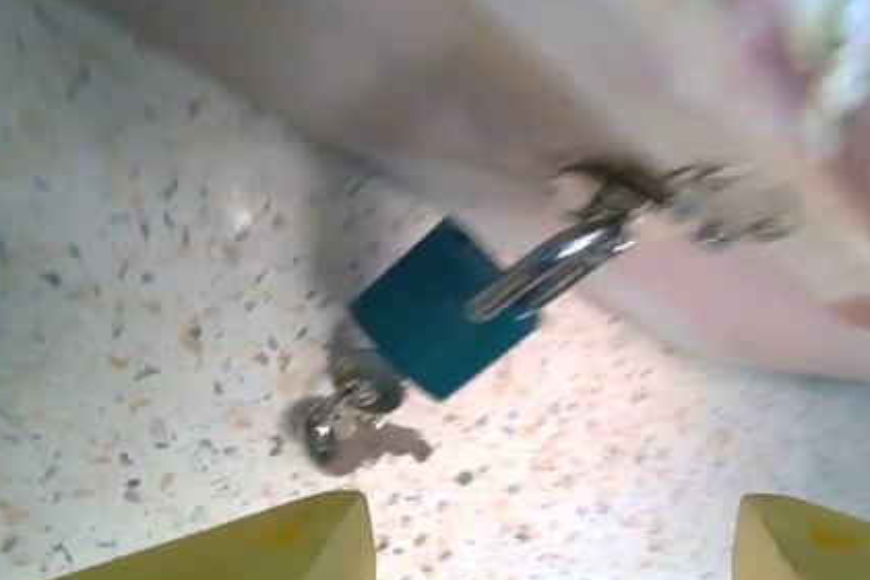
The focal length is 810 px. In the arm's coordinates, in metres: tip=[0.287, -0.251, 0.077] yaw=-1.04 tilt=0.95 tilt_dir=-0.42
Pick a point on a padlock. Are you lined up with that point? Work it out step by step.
Padlock: at (443, 331)
Where the gripper would land if it went straight down: (257, 441)
Offset right in the picture ≈ 0.015 m
Offset up in the picture ≈ 0.020 m
Picture right, in the arm's axes = (cos(yaw), sin(yaw)) = (cos(-1.04), sin(-1.04)) = (0.506, -0.862)
Picture up, in the arm's axes = (-sin(yaw), cos(yaw)) = (0.862, 0.506)
Move = offset right × picture right + offset up × picture up = 0.015 × (0.506, -0.862) + 0.020 × (0.862, 0.506) = (0.025, -0.003) m
Goal = tip + move = (0.287, -0.251) + (0.025, -0.003) = (0.312, -0.254) m
Length of the move = √(0.025² + (-0.003)²) = 0.025 m
Lined up (within 0.02 m)? 0.025 ≥ 0.02, so no
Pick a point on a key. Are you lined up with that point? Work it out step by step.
Key: at (356, 417)
Where the gripper would land if it went straight down: (257, 441)
Offset right in the picture ≈ 0.020 m
Offset up in the picture ≈ 0.001 m
Picture right, in the arm's axes = (cos(yaw), sin(yaw)) = (cos(-1.04), sin(-1.04)) = (0.506, -0.862)
Picture up, in the arm's axes = (-sin(yaw), cos(yaw)) = (0.862, 0.506)
Move = offset right × picture right + offset up × picture up = 0.020 × (0.506, -0.862) + 0.001 × (0.862, 0.506) = (0.011, -0.017) m
Goal = tip + move = (0.287, -0.251) + (0.011, -0.017) = (0.298, -0.268) m
Length of the move = √(0.011² + (-0.017)²) = 0.02025 m
Lined up (within 0.02 m)? 0.02025 ≥ 0.02, so no
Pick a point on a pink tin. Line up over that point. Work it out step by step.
Pink tin: at (811, 56)
Where the gripper would land if it went straight down: (257, 441)
Offset right in the picture ≈ 0.031 m
Offset up in the picture ≈ 0.058 m
Picture right, in the arm's axes = (cos(yaw), sin(yaw)) = (cos(-1.04), sin(-1.04)) = (0.506, -0.862)
Picture up, in the arm's axes = (-sin(yaw), cos(yaw)) = (0.862, 0.506)
Move = offset right × picture right + offset up × picture up = 0.031 × (0.506, -0.862) + 0.058 × (0.862, 0.506) = (0.066, 0.003) m
Goal = tip + move = (0.287, -0.251) + (0.066, 0.003) = (0.353, -0.248) m
Length of the move = √(0.066² + 0.003²) = 0.066 m
Lined up before moving (within 0.02 m)? 0.066 ≥ 0.02, so no
